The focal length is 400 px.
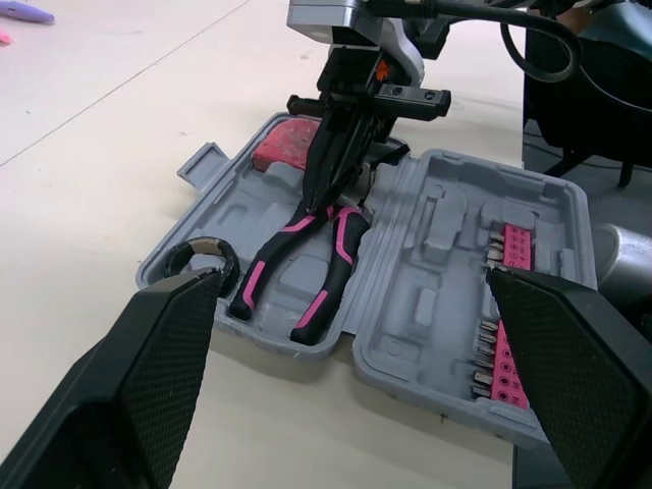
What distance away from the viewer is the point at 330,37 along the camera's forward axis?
8.31 inches

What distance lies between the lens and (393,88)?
23.1cm

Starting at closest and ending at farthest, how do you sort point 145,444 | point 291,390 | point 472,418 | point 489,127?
point 145,444 → point 472,418 → point 291,390 → point 489,127

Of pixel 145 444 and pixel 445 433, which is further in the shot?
pixel 445 433

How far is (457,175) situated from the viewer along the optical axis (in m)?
0.302

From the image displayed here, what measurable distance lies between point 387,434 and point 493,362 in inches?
2.53

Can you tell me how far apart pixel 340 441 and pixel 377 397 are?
0.028 meters

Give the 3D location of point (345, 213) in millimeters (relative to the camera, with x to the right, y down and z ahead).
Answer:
(15, -21, 258)

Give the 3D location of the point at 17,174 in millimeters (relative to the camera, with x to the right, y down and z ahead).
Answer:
(-238, -56, 312)

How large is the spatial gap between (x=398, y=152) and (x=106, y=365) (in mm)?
274

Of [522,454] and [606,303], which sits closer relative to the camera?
[606,303]

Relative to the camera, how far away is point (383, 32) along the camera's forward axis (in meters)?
0.220

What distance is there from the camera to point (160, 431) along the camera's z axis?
2.70 inches

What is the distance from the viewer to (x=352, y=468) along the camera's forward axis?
17.8 cm

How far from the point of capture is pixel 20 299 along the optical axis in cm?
23.6

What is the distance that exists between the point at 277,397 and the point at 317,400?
0.020m

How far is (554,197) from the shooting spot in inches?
11.42

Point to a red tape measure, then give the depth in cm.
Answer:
(288, 142), 30.6 cm
